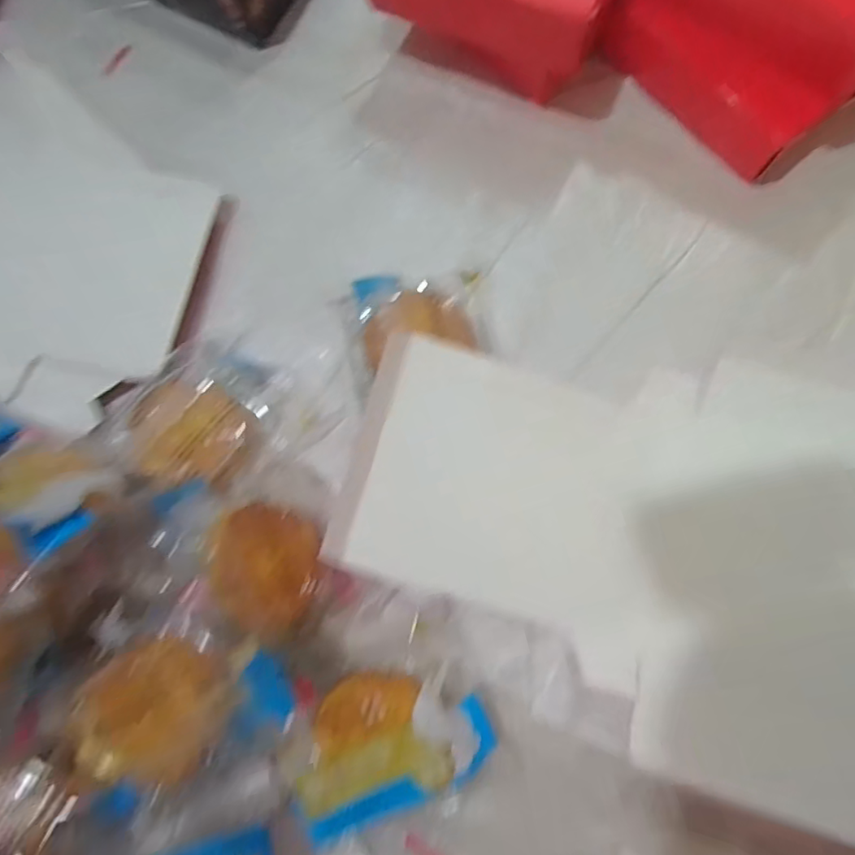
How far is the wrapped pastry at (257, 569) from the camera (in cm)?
29.7
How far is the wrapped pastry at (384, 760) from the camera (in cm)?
29.4
